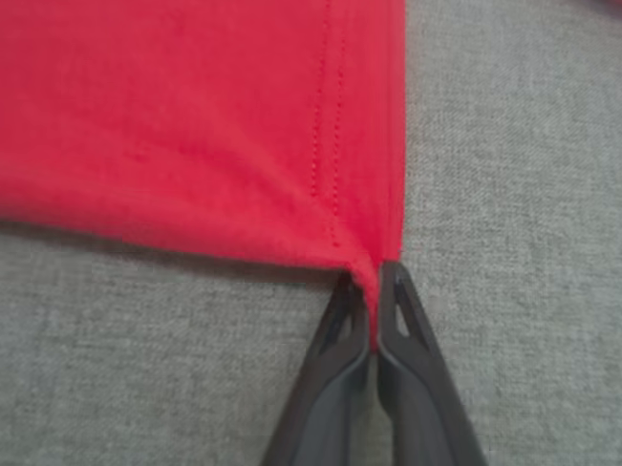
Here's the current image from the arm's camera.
Determine whether pixel (182, 373) is positioned at a distance of less than 2 inches from the camera. Reply YES or NO.
Answer: NO.
What distance is pixel (621, 313) from the camera at, in inches?
Answer: 3.9 inches.
Depth of pixel (278, 196) from the viewer, in inches?
Answer: 4.1 inches.
Looking at this photo, what's the depth of pixel (486, 170), in inches?
Answer: 4.4 inches.
distance from pixel (486, 170) to pixel (621, 313), in inches?
Answer: 1.8 inches.
